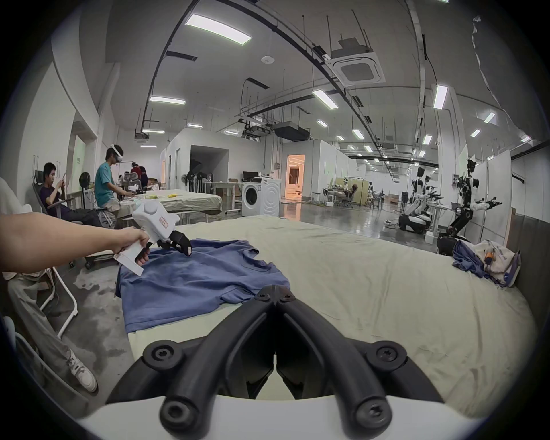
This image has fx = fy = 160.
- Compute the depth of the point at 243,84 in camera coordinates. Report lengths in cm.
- Looks like 528.5 centimeters.
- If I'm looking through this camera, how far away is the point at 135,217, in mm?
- 361 millimeters from the camera.
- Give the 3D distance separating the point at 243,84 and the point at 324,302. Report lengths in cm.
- Estimated: 786.6 centimeters.
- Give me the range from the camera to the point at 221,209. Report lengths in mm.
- About 1873 millimeters.
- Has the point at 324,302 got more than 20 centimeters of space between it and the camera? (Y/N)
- Y
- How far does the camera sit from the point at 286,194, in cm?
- Approximately 794.8 centimeters.
